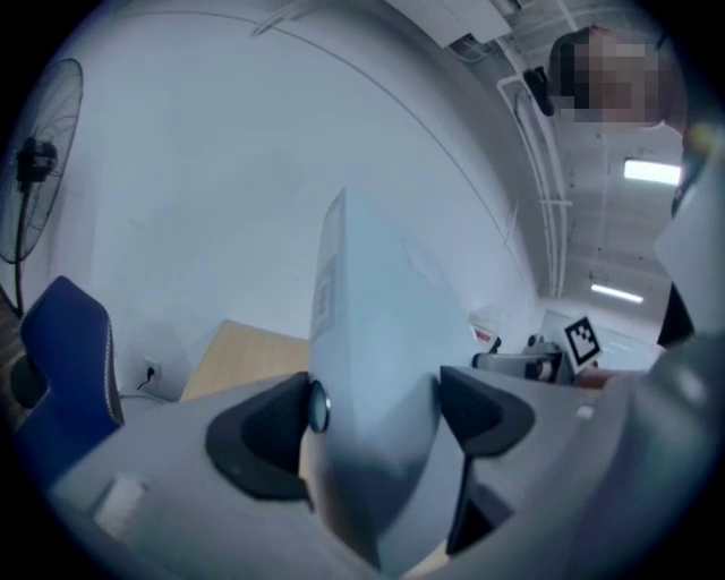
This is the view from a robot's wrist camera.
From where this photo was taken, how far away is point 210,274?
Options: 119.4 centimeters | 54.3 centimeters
54.3 centimeters
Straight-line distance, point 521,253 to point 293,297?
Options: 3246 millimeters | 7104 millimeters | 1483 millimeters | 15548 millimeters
3246 millimeters
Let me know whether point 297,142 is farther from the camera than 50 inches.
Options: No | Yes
No
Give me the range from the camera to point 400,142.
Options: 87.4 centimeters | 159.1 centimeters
87.4 centimeters
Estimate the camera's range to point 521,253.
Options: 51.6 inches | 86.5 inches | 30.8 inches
86.5 inches
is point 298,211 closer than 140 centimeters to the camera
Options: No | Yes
Yes
